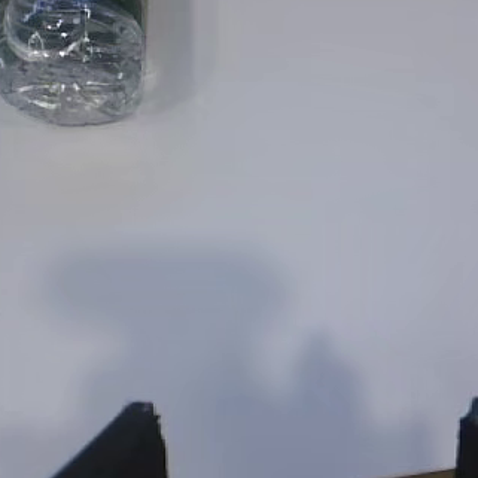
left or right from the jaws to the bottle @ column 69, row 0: left
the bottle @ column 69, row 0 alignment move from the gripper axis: left: 88 mm and up: 50 mm
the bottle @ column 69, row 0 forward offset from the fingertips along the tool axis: 205 mm
